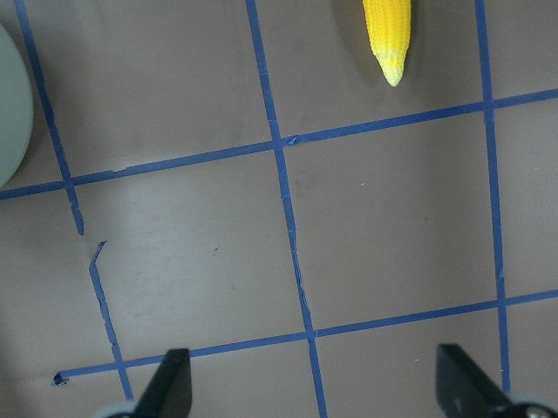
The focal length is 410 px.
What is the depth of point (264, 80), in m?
0.436
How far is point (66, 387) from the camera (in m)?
0.517
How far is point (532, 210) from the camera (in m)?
0.467
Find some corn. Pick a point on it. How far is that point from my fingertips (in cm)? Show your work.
Where the fingertips would meet: at (310, 356), depth ≈ 16.0 cm
Corn: at (388, 16), depth ≈ 38.4 cm
Ahead = object depth - fingertip depth = 38.4 - 16.0 = 22.4 cm
Right of the fingertips ≈ 9.1 cm
Down from the fingertips ≈ -24.2 cm
Straight-line distance = √(ahead² + right² + down²) = √(22.4² + 9.1² + (-24.2)²) = 34.2 cm
